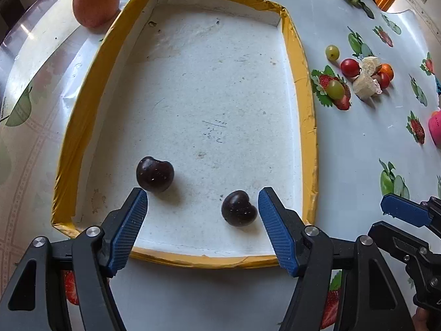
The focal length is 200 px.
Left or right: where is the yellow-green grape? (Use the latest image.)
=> right
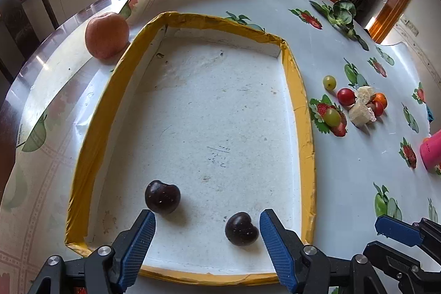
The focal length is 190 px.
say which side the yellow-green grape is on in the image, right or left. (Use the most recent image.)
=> right
